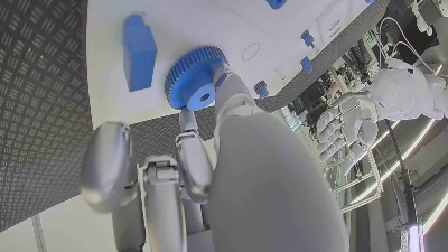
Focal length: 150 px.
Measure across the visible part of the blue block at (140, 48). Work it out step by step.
Actual size ≈ 3.0 cm
Edge pixels: (140, 15), (140, 90)
Size in the image = 90 - 15 = 75 px
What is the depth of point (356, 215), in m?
2.394
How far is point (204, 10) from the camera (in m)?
0.081
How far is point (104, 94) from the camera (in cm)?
8.4
